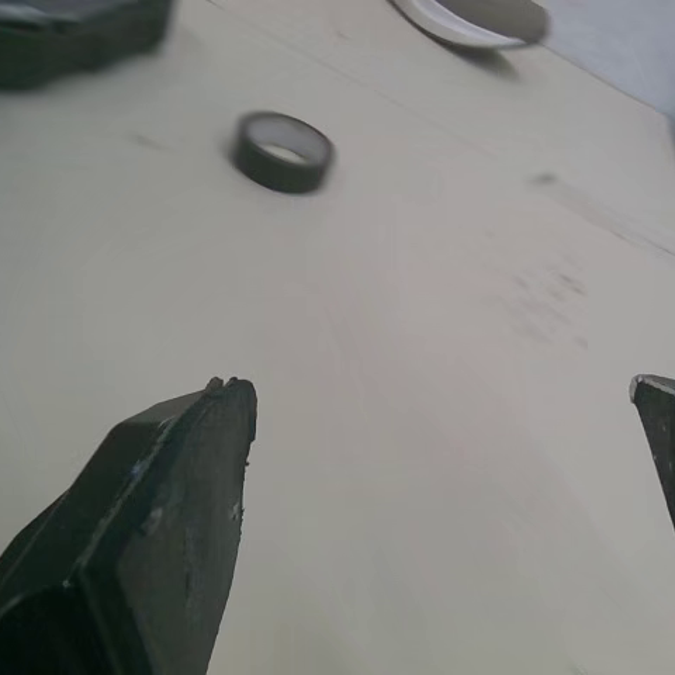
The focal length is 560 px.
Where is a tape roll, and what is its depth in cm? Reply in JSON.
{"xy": [281, 151], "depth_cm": 28.8}
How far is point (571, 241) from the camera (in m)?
0.366
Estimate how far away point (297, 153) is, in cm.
29.1
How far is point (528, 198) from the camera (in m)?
0.381
